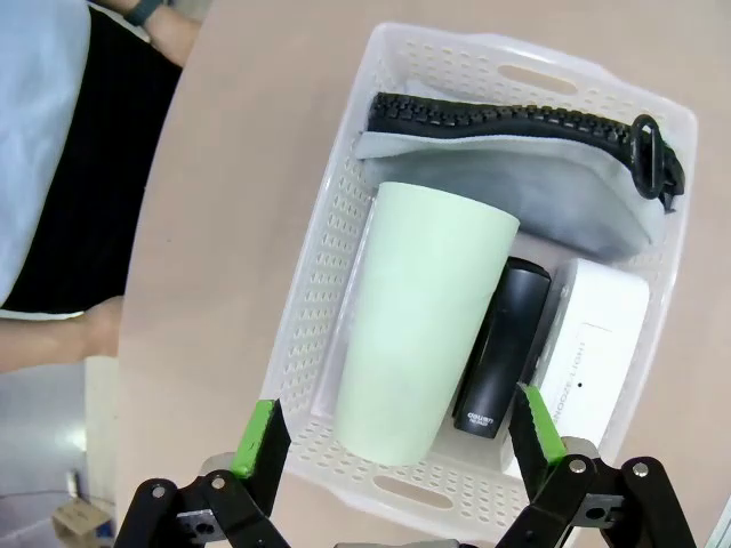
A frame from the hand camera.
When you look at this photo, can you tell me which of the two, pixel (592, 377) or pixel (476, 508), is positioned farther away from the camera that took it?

Pixel (476, 508).

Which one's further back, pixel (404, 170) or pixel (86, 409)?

Pixel (86, 409).

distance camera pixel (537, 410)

123 mm.

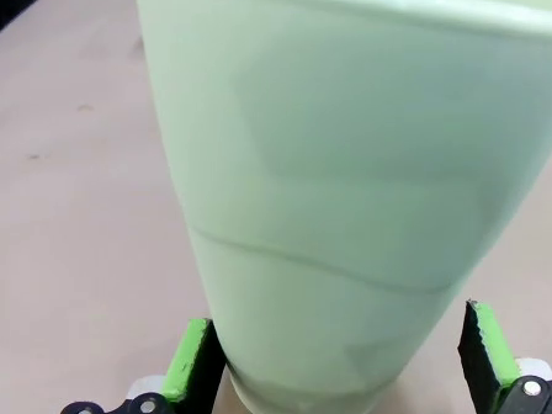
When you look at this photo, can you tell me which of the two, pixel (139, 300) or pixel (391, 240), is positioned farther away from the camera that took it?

Pixel (139, 300).

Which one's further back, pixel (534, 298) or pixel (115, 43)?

Pixel (115, 43).

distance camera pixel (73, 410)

98 mm.

